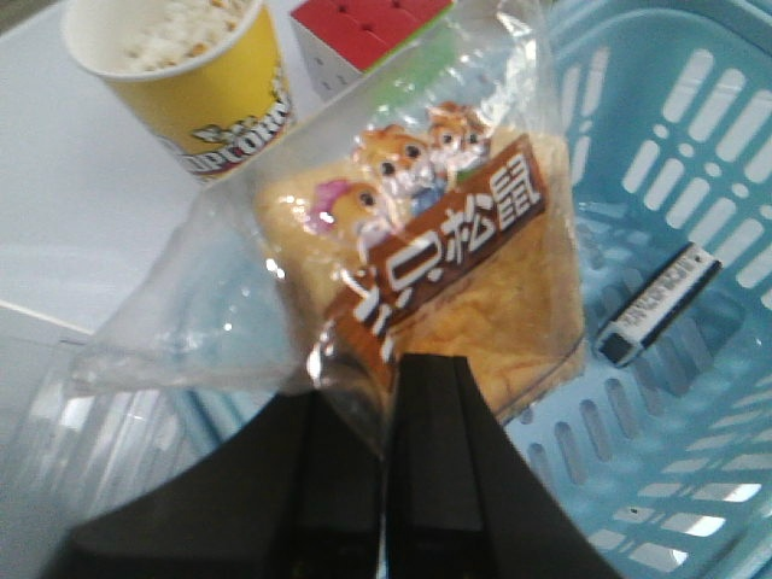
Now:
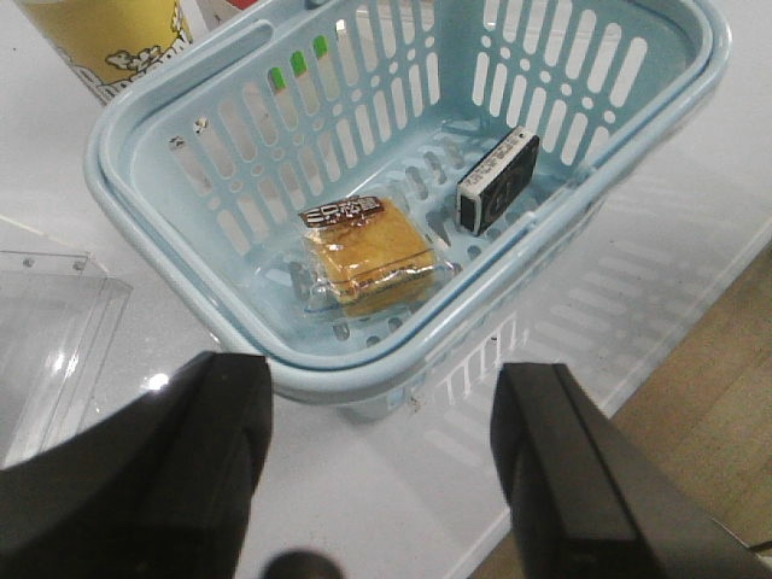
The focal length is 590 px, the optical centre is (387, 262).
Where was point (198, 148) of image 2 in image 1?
hidden
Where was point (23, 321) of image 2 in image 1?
[91, 412]
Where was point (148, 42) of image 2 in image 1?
[243, 113]
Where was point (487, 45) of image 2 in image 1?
[661, 135]
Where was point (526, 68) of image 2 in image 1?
[714, 174]
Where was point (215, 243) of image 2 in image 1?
hidden
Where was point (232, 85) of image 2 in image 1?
hidden
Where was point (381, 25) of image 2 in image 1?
hidden
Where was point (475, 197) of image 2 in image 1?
[635, 342]
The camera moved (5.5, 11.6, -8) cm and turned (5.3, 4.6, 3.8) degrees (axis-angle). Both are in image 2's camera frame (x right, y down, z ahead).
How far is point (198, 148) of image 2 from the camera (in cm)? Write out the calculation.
Same point in image 1: hidden, so can't triangulate
Depth ≈ 37.1 cm
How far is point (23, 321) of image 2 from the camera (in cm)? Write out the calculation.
Same point in image 1: (91, 412)
Lens distortion: small
Corrected for the turn = (91, 412) rotated by (-5.3, -4.6, -3.8) degrees = (32, 503)
Shift in y = 503 − 321 = 182 px
Pixels from centre = 503 − 262 = 241 px
Depth = (focal length × move down − pixels from centre × move ahead) ÷ shift = (590 × 11.6 − 241 × (-8)) ÷ 182 = (6844 − (-1928)) ÷ 182 = 8772 ÷ 182 = 48.2 cm
